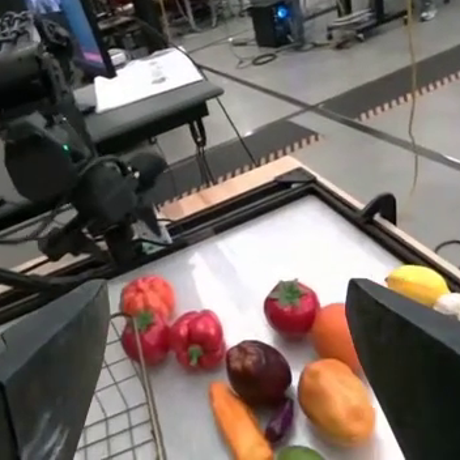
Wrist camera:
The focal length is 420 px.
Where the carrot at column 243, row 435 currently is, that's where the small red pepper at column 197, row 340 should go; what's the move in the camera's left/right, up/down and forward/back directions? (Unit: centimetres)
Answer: 4.5 cm right, 7.2 cm down, 10.0 cm back.
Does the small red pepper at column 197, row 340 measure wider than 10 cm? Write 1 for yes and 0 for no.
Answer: 0
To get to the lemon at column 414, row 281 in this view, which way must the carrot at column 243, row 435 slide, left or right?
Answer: Right.
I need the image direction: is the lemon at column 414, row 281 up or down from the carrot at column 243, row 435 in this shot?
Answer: Up.
